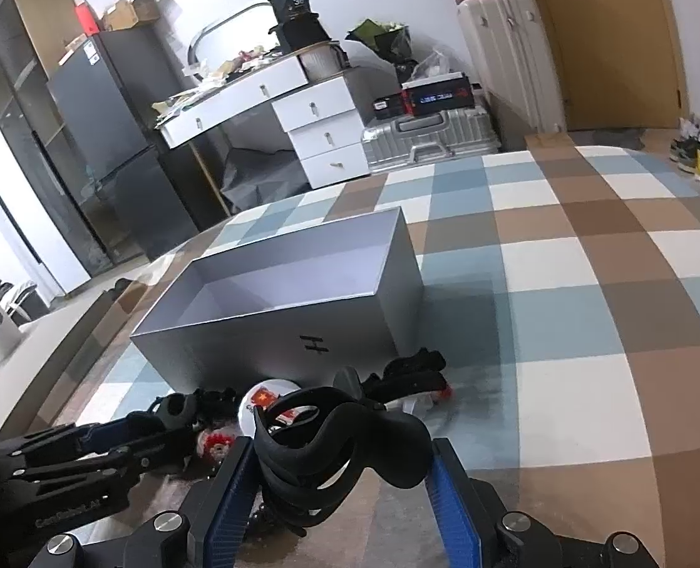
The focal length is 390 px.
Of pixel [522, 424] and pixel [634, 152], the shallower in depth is pixel [522, 424].
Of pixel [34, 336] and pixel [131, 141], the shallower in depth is pixel [34, 336].
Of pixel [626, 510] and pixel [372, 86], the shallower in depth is pixel [626, 510].
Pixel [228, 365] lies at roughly 0.225 meters from the camera.
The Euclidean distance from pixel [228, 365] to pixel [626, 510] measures 0.225 meters.
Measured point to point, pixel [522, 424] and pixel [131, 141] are 2.130 meters apart.
